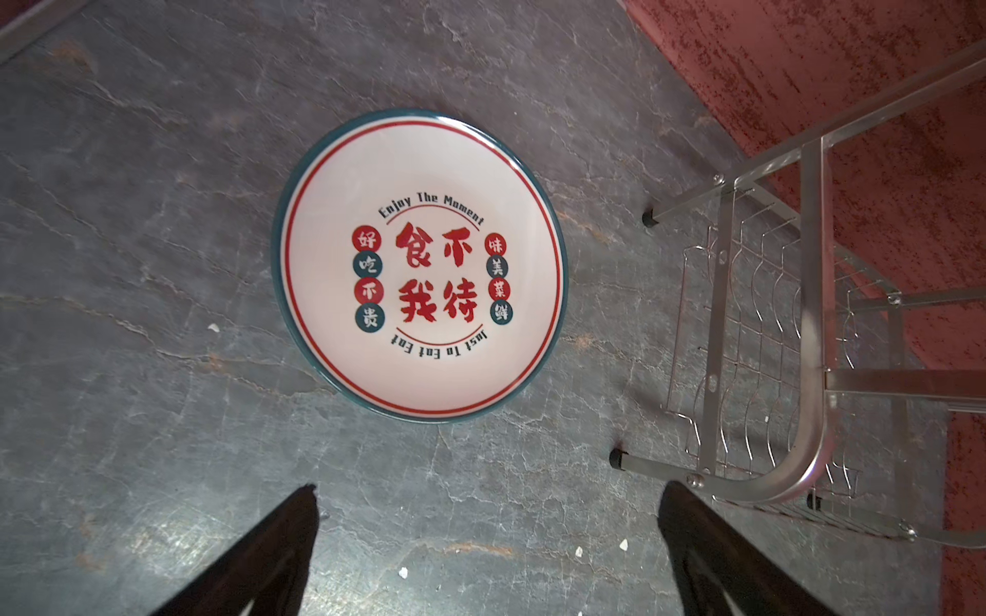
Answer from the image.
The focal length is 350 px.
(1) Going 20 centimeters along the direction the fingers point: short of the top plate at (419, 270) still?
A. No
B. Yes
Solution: A. No
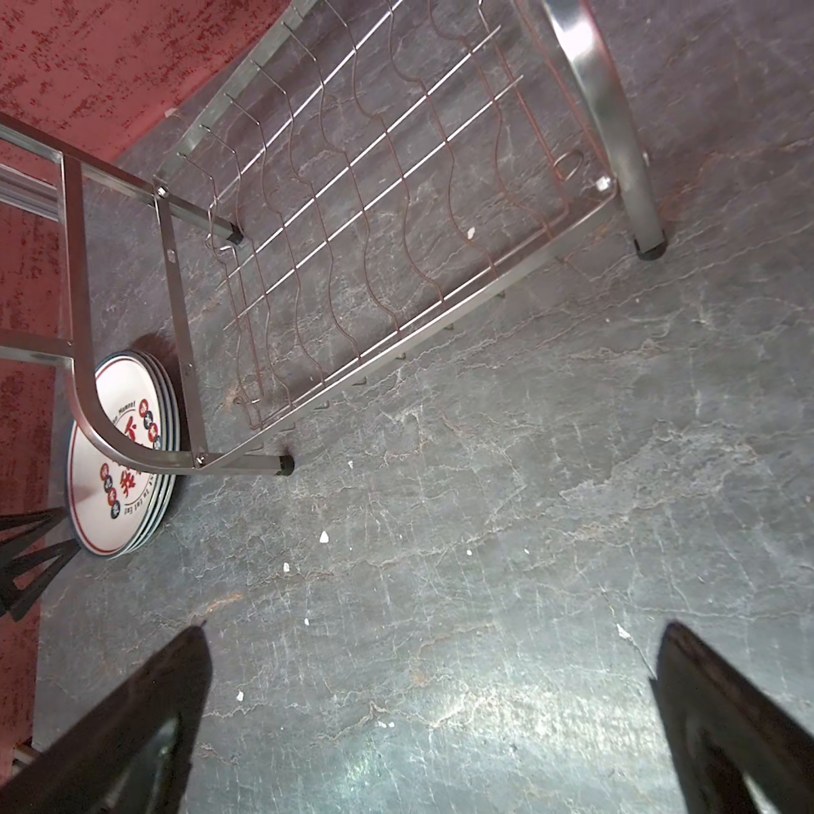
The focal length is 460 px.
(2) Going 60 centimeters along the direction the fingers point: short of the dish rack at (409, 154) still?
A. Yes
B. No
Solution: B. No
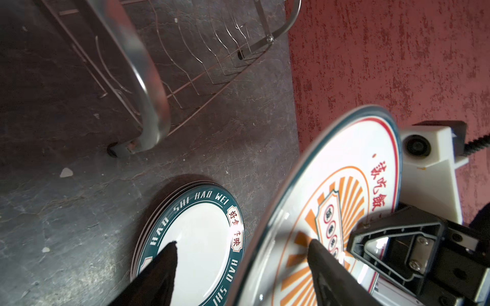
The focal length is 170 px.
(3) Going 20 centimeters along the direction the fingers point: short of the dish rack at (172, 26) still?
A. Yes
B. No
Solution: A. Yes
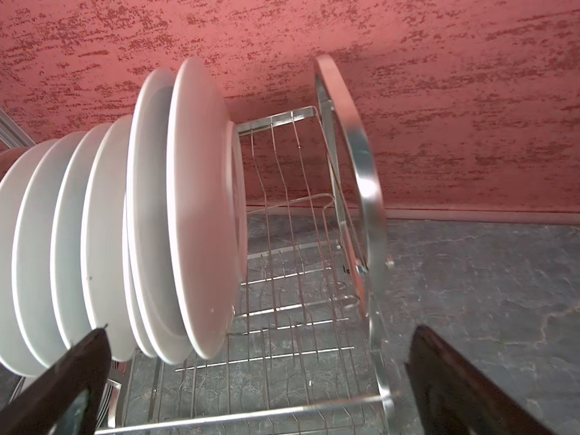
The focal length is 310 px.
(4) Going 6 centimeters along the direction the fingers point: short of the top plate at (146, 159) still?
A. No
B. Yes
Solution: B. Yes
